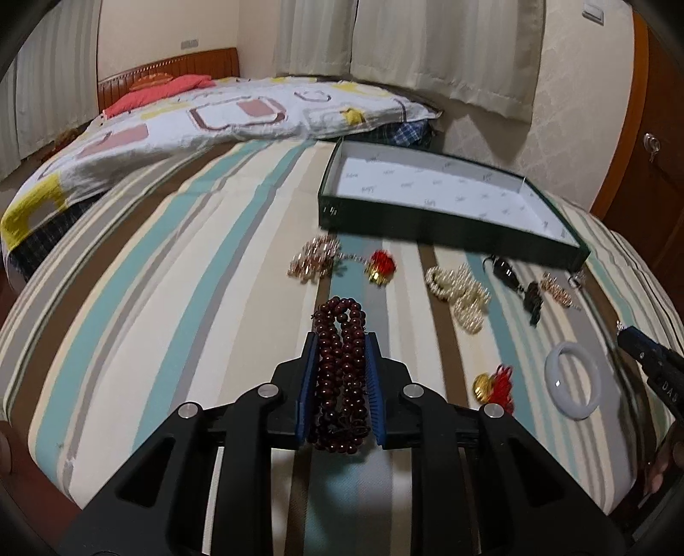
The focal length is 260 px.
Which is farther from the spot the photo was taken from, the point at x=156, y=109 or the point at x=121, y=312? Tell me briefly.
My answer is the point at x=156, y=109.

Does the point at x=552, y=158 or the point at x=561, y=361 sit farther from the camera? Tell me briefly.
The point at x=552, y=158 is deeper.

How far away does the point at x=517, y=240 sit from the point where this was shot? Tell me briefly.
The camera is 8.7 inches from the point at x=517, y=240.

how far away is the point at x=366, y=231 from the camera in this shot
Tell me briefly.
Its depth is about 9.4 inches.

